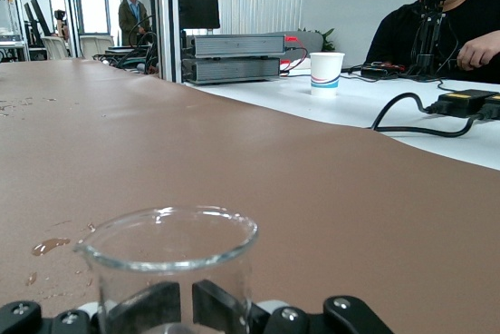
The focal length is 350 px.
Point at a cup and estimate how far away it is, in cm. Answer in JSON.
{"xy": [170, 267], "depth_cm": 9.5}
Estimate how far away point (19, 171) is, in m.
0.328
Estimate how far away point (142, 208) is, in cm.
25.4
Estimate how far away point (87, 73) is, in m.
1.093
